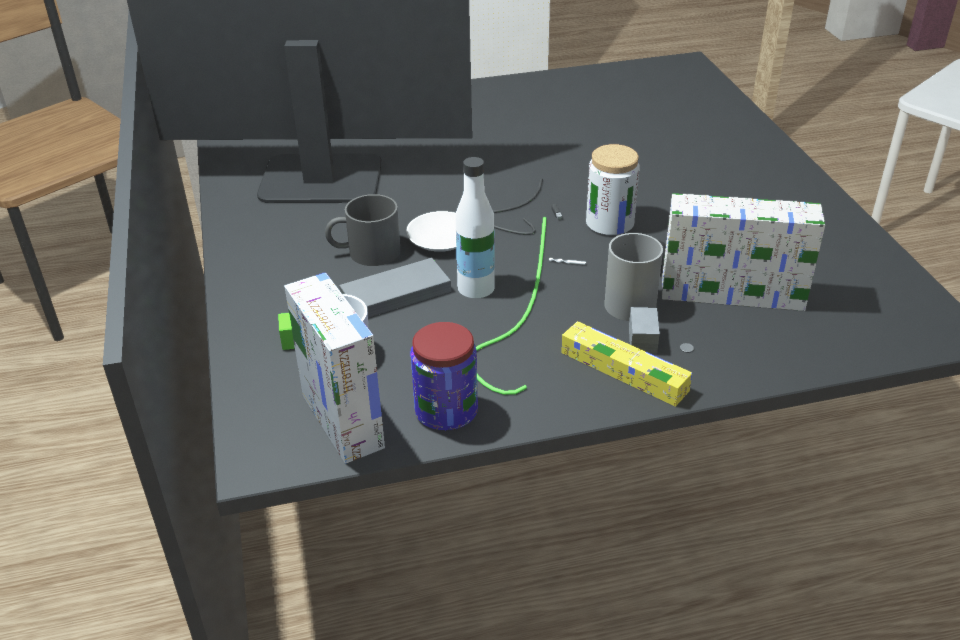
Let me know the depth of point (770, 54). Answer: 11.0 feet
Range to the box at (336, 366)? Answer: 4.0 feet
How far does the camera sit from the monitor at (307, 80)? Answer: 5.8 feet
How big is the depth gap between point (197, 253) and the mug at (632, 276)? Answer: 2.7 feet
How far off is the monitor at (307, 80) from the box at (336, 366)? Answer: 2.4 feet
what is distance of point (340, 417) to the camera Answer: 4.2 feet
